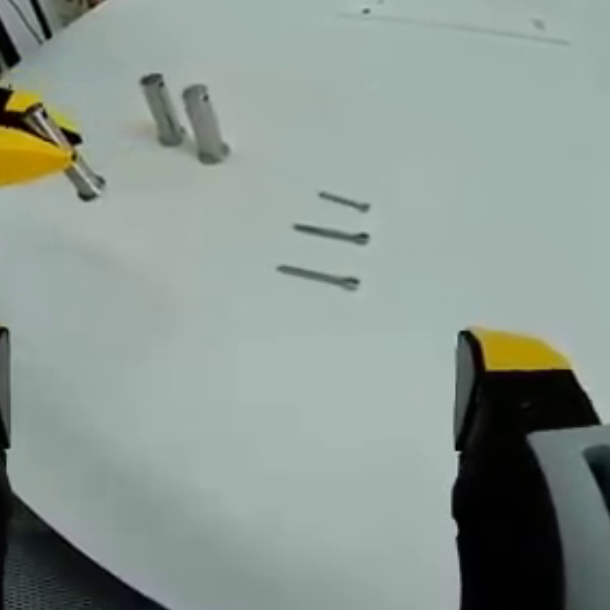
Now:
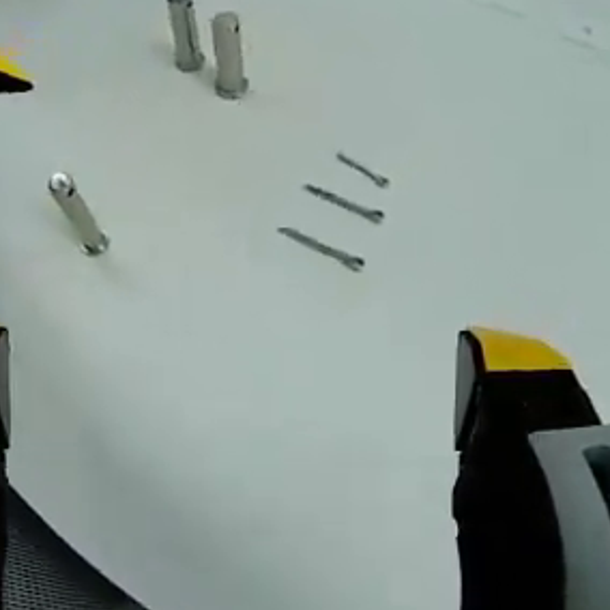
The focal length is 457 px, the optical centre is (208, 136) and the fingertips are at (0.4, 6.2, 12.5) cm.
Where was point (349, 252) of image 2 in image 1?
[341, 274]
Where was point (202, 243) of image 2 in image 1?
[208, 293]
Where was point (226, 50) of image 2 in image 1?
[201, 120]
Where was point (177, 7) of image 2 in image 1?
[151, 89]
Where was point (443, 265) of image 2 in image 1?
[433, 269]
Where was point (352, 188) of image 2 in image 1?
[337, 218]
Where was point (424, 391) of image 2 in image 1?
[421, 393]
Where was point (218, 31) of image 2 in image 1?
[190, 103]
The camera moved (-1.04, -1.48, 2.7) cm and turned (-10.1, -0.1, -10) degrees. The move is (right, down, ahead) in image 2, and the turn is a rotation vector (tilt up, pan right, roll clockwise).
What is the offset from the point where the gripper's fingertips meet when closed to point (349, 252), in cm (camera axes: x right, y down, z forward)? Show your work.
Same point in image 1: (341, 274)
Lens distortion: too large to triangulate
Depth: about 24.8 cm
Right of the camera: about 8.1 cm
Down from the camera: about 6.7 cm
From the fingertips = (right, down, depth) - fingertips = (8.1, 6.7, 24.8) - (0.4, 6.2, 12.5) = (7.7, 0.5, 12.3) cm
If I closed now, would that point be between the fingertips? no
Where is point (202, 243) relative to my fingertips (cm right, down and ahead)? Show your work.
Same point in image 1: (208, 293)
Lens distortion: too large to triangulate
Depth: about 26.3 cm
Right of the camera = (x - centre x) * depth / focal length = (202 - 208) * 26.3 / 457 = -0.3 cm
Down from the camera = (y - centre y) * depth / focal length = (243 - 136) * 26.3 / 457 = 6.2 cm
From the fingertips = (right, down, depth) - fingertips = (-0.3, 6.2, 26.3) - (0.4, 6.2, 12.5) = (-0.7, 0.0, 13.8) cm
If I closed now, would that point be between the fingertips? no
